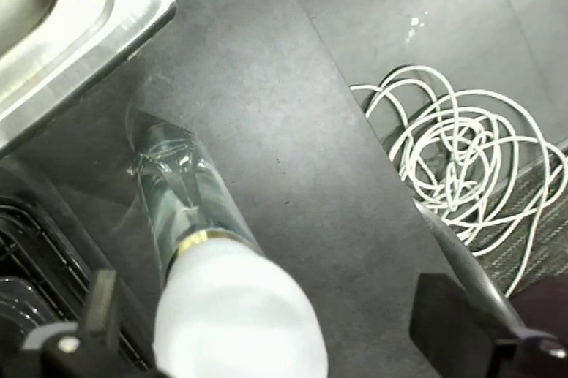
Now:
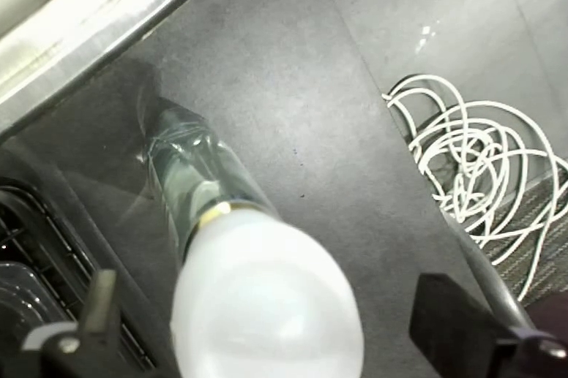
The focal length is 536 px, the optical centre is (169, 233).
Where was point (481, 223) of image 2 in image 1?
[475, 210]
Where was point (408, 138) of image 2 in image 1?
[398, 131]
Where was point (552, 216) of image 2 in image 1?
[544, 201]
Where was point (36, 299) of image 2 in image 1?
[35, 310]
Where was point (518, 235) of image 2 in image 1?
[511, 221]
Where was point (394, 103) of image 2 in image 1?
[385, 94]
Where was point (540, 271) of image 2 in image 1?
[534, 256]
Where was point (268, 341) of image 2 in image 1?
[240, 359]
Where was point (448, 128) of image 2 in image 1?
[439, 117]
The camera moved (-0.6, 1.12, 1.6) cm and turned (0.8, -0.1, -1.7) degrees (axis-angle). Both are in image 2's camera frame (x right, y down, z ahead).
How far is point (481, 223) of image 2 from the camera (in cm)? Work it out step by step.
Match in image 1: (475, 210)
Lens distortion: small
Without the rotation = (475, 210) rotated by (-0.8, 0.1, 1.7) degrees = (477, 227)
Parallax in x = 477 - 481 = -4 px, too small to triangulate
Estimated depth ≈ 137.6 cm
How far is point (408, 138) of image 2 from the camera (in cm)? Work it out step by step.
Match in image 1: (398, 131)
Lens distortion: small
Without the rotation = (398, 131) rotated by (-0.8, 0.1, 1.7) degrees = (401, 145)
Parallax in x = 401 - 408 = -7 px, too small to triangulate
Estimated depth ≈ 127.2 cm
